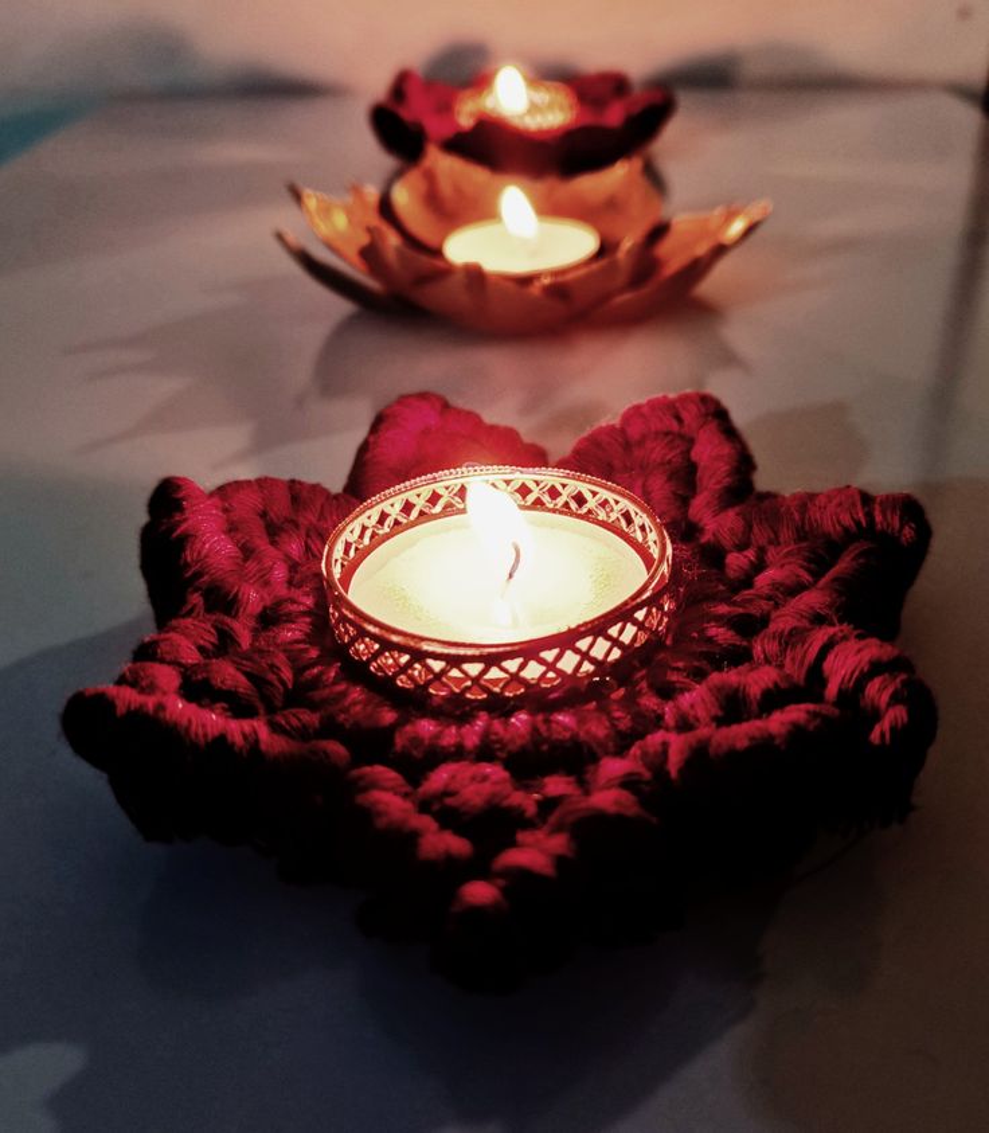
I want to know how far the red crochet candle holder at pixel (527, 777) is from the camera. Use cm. 25.3 centimeters
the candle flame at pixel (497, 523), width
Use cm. 0.6 centimeters
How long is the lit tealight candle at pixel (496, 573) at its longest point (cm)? 3.9 centimeters
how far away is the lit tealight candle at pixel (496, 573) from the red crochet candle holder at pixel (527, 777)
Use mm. 34 millimeters
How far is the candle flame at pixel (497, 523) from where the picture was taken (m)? 0.273 meters
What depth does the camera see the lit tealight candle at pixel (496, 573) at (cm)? 27.6 centimeters
